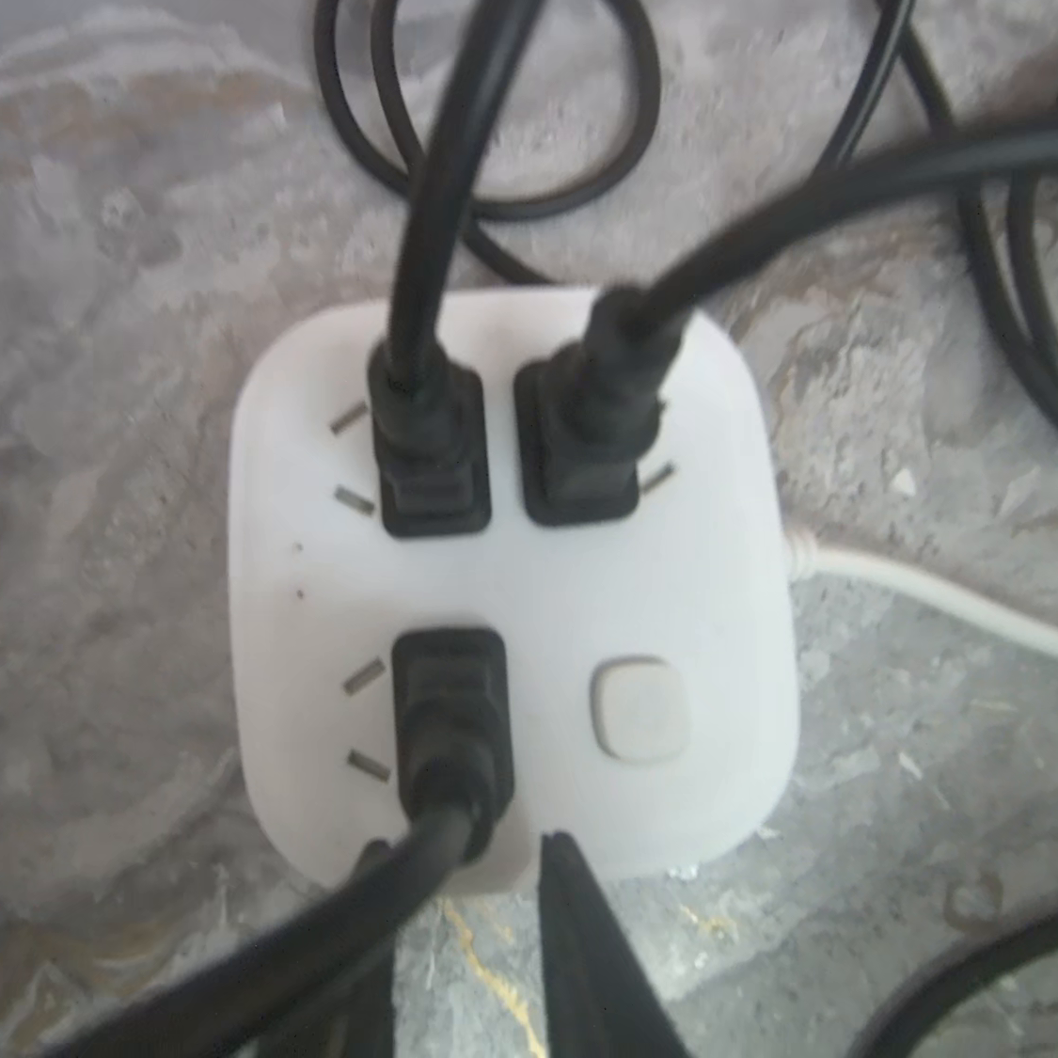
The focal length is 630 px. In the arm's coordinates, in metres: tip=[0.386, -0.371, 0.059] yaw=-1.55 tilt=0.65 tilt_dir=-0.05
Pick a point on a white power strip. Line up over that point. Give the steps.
White power strip: at (559, 575)
Going straight down, the gripper lands at: (468, 864)
Offset right in the image: about 0.016 m
Offset up in the image: about 0.041 m
Image right, in the arm's axes = (cos(yaw), sin(yaw)) = (cos(-1.55), sin(-1.55)) = (0.021, -1.000)
Image up, in the arm's axes = (-sin(yaw), cos(yaw)) = (1.000, 0.021)
Move = offset right * image right + offset up * image up = 0.016 * (0.021, -1.000) + 0.041 * (1.000, 0.021) = (0.041, -0.015) m
Target = tip + move = (0.386, -0.371) + (0.041, -0.015) = (0.427, -0.386) m
Length of the move = sqrt(0.041^2 + (-0.015)^2) = 0.044 m
Lined up to begin with (within 0.02 m)? 0.044 >= 0.02, so no
